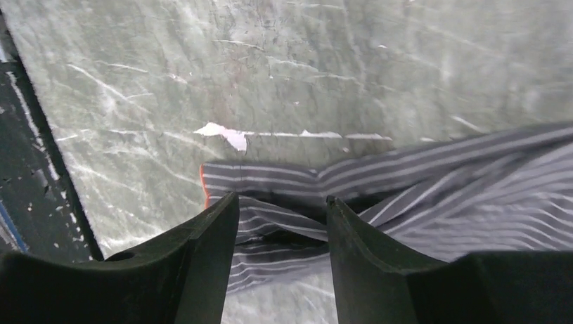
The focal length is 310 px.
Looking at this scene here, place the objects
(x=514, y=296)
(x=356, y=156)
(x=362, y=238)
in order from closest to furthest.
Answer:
(x=514, y=296) < (x=362, y=238) < (x=356, y=156)

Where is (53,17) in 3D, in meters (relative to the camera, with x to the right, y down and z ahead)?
(-0.129, -0.079, 0.169)

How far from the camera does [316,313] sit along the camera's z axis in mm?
249

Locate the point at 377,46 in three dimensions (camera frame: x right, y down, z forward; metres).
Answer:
(0.045, -0.057, 0.150)

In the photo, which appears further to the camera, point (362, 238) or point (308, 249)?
point (308, 249)

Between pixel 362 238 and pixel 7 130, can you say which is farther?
pixel 7 130

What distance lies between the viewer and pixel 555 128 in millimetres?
154

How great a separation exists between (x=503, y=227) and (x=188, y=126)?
197mm

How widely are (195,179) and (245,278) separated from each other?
85 millimetres

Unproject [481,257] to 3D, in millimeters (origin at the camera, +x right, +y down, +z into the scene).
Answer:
(21, 10, 32)

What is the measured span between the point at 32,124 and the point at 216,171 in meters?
0.127

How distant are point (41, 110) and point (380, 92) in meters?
0.212

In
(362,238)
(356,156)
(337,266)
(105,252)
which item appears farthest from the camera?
(105,252)

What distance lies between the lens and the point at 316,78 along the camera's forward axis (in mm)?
162

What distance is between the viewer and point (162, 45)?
166mm

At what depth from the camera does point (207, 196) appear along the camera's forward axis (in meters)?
0.210

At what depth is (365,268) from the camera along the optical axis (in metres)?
0.067

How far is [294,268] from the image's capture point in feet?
0.719

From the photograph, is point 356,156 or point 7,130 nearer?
point 356,156

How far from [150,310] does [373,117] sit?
0.140 meters

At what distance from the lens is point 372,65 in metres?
0.154

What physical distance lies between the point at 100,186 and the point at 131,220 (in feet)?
0.110

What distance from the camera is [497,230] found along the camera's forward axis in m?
0.178
